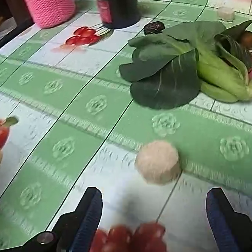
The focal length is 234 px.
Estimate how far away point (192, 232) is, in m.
0.136
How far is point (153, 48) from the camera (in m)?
0.219
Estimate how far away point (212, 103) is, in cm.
19.7
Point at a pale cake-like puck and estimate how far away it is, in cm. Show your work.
Location: (157, 161)
Edges: (147, 143), (170, 182)
Apparent size = √((170 − 147)² + (182 − 143)²) = 45 px
Actual size ≈ 3.0 cm
Distance = focal length × actual size / apparent size = 234 × 3.0 / 45 = 15.6 cm
